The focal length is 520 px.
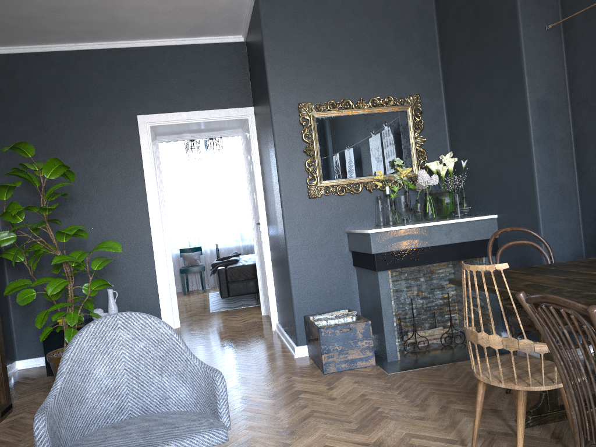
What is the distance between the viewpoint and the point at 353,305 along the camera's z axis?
4257 millimetres

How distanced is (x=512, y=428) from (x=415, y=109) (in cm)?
269

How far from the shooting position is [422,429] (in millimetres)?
2561

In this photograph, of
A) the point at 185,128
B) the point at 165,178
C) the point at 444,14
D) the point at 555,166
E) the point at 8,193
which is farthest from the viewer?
the point at 165,178

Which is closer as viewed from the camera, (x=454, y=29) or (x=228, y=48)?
(x=454, y=29)

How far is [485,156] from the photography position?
3.87 m

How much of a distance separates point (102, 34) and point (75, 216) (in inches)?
67.5

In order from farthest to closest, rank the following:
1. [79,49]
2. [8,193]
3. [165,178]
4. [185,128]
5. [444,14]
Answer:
[165,178] → [185,128] → [79,49] → [444,14] → [8,193]

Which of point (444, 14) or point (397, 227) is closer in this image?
point (397, 227)

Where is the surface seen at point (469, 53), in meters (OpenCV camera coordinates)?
(1.31, -1.35, 3.92)

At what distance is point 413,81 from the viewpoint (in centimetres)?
434

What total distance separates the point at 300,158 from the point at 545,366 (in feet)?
8.31

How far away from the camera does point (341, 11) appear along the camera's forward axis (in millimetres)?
4227

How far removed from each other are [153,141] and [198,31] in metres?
1.49

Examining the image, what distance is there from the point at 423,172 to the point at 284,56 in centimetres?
145

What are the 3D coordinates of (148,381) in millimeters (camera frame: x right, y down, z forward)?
(-598, 598, 2060)

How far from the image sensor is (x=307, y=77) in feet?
13.7

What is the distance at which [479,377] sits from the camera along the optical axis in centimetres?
214

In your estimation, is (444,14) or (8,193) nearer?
(8,193)

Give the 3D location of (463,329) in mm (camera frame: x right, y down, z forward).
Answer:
(1381, 817, 4305)

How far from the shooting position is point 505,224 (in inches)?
147

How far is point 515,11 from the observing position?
3329mm

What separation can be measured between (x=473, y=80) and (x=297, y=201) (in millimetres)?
1631
